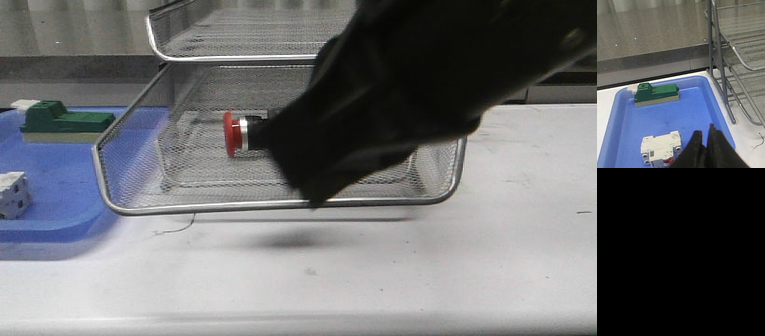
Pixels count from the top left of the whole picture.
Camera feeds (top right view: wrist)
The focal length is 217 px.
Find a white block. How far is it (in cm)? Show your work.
Position in the image: (660, 150)
Edge pixels: (641, 154), (682, 146)
Size in the image = sqrt((682 - 641)^2 + (154 - 146)^2) = 42 px
Real size: about 7.6 cm
Distance from the camera = focal length * real size / size in the image = 217 * 7.6 / 42 = 39.3 cm
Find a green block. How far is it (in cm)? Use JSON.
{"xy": [655, 93], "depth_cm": 58.6}
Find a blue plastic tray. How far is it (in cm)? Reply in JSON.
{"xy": [700, 107], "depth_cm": 57.2}
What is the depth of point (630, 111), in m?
0.583
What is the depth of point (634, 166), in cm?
42.9
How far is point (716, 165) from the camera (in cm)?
8.4
